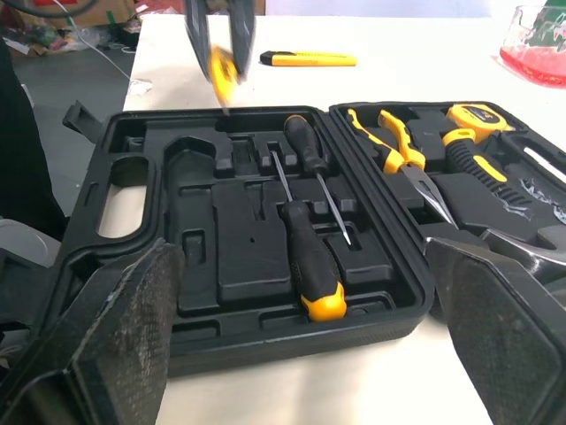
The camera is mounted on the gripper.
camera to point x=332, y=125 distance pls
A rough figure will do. 32 cm.
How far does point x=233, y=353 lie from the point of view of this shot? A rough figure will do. 16 cm.
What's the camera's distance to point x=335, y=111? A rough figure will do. 33 cm.
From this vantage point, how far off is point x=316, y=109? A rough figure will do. 33 cm.
